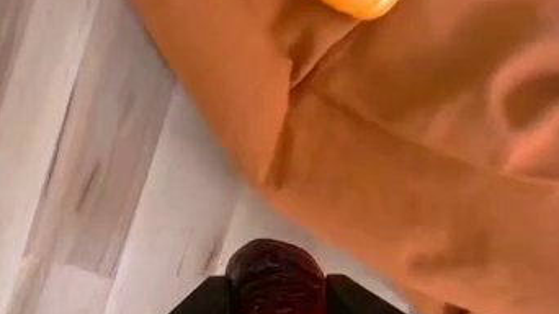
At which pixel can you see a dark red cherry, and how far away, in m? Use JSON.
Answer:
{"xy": [275, 296], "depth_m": 0.099}

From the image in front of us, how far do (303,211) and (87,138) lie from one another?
0.106m

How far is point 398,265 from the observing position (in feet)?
0.766

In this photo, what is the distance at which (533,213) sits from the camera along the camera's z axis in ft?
0.815

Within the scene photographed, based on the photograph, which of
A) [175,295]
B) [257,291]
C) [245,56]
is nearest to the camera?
[257,291]

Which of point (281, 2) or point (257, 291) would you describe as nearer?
point (257, 291)

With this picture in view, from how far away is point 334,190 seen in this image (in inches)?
9.02

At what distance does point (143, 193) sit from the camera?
0.808 ft

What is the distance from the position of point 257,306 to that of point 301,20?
17.3 cm

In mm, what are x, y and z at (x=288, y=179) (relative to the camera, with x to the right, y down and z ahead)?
(3, 9, 219)

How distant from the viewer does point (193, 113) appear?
250 millimetres

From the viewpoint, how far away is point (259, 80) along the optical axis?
224 millimetres

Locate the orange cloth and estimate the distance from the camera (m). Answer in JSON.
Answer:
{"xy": [484, 125], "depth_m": 0.240}

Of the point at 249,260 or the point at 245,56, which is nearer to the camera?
the point at 249,260

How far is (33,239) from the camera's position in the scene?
237 millimetres

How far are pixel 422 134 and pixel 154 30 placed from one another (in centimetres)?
12.4

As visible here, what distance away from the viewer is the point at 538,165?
24.6 cm

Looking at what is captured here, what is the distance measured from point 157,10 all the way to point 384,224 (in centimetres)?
13.2

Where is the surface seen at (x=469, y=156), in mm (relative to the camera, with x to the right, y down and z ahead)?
(82, 0, 242)
